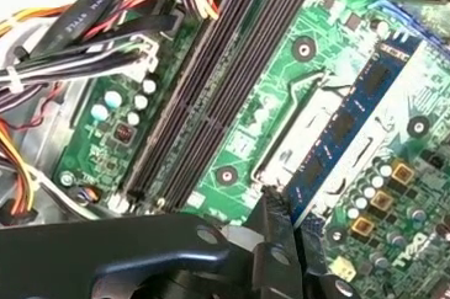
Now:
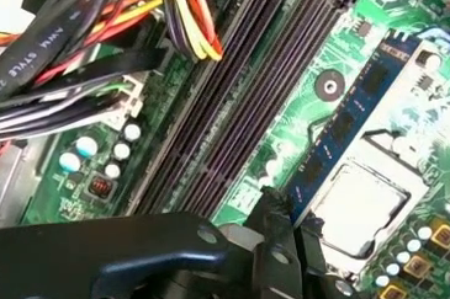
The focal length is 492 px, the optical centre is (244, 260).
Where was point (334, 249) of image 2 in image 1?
hidden
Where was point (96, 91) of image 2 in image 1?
[124, 48]
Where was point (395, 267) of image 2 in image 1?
[363, 201]
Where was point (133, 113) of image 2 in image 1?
[150, 70]
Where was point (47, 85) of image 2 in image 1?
[92, 39]
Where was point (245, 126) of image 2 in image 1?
[237, 82]
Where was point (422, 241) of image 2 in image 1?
[384, 178]
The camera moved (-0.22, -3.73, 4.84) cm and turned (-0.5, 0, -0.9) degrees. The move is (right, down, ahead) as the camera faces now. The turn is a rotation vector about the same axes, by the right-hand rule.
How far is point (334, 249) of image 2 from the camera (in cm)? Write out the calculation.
In image 1: hidden, so can't triangulate
Estimated depth ≈ 21.6 cm
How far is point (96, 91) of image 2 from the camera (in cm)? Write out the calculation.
In image 1: (124, 48)
Lens distortion: small
Without the rotation = (124, 48) rotated by (0.5, 0, 0.9) degrees = (127, 41)
Disparity in y = 41 - 91 = -50 px
Pixels from centre = 41 - 260 = -219 px
Depth = (focal length · move down - pixels from centre · move ahead) / disparity = (492 · (-3.73) - (-219) · 4.84) / (-50) = (-1835.16 - (-1059.96)) / (-50) = -775.2 / (-50) = 15.5 cm
